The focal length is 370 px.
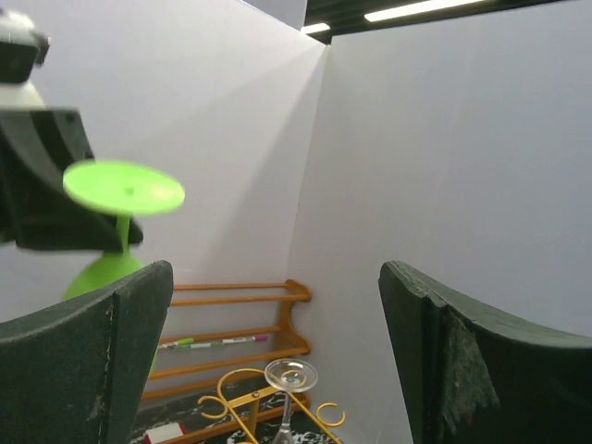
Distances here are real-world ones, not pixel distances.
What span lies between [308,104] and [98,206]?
33.09 inches

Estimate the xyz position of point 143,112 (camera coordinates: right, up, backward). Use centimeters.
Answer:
(-31.1, 23.0, -73.5)

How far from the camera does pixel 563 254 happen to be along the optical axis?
1.937ft

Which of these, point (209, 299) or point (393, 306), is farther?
point (209, 299)

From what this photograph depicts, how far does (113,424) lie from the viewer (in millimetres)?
97

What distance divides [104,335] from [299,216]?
3.118ft

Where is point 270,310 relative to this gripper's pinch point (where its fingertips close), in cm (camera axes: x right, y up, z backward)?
(-6.8, -22.9, -90.4)

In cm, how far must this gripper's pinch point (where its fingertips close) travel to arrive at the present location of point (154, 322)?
5.1

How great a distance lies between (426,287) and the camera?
0.11m

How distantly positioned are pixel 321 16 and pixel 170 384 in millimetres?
1073

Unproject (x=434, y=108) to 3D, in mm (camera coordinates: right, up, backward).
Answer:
(292, 247, -767)

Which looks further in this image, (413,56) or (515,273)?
(413,56)

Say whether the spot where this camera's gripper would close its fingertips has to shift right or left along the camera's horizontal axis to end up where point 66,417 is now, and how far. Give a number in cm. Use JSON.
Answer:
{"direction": "left", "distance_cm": 4.1}

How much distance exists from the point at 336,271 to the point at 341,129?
0.37 metres

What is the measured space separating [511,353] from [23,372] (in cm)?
8.7

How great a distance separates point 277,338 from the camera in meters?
1.03

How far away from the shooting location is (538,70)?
63.4cm

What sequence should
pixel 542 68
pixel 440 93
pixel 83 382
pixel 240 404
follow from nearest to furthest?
pixel 83 382, pixel 240 404, pixel 542 68, pixel 440 93

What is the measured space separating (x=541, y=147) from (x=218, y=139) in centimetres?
64.8

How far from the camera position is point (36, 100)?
276mm

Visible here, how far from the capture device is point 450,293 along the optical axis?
10.4cm

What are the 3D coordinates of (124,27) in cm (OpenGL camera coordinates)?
(-32.8, 37.7, -68.5)

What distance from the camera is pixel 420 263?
30.43 inches

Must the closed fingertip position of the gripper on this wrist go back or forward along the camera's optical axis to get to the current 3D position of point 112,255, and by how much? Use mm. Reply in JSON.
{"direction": "forward", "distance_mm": 109}

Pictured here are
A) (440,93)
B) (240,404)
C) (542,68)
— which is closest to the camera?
(240,404)

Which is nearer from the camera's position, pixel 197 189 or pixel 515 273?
pixel 515 273

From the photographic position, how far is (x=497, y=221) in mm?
667
